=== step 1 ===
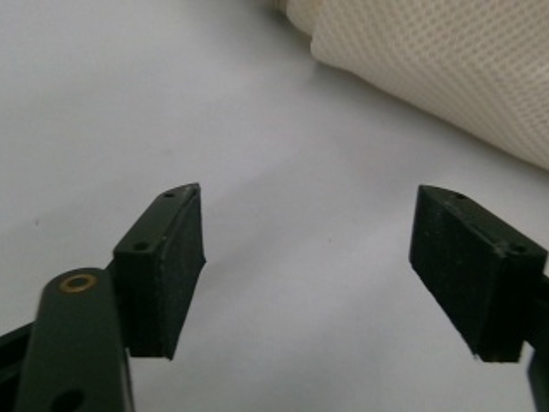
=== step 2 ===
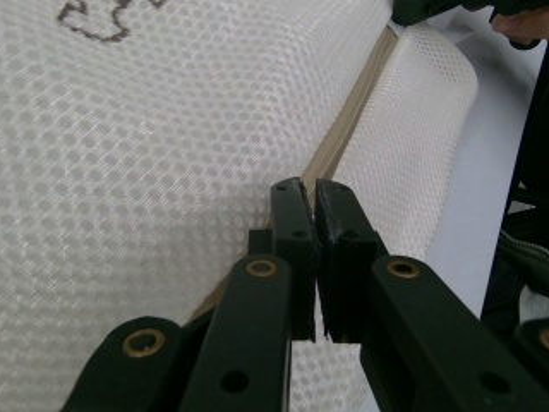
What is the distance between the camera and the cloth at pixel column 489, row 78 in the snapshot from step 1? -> ~17.8 cm.
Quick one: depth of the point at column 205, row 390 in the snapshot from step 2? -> ~4.9 cm.
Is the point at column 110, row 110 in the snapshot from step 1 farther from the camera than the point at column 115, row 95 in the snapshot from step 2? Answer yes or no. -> Yes.
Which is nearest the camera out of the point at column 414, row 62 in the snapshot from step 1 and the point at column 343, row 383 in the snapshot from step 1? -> The point at column 343, row 383 in the snapshot from step 1.
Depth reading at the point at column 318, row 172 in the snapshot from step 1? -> ~18.1 cm.
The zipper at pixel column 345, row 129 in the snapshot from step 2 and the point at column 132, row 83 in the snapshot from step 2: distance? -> ~10.1 cm.
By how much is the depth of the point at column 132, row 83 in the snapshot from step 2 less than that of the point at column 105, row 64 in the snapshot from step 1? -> 3.9 cm.
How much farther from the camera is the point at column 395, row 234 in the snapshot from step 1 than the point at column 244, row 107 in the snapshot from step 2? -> 3.3 cm.
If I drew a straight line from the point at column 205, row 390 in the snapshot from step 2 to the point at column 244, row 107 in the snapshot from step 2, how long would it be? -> ~11.6 cm.
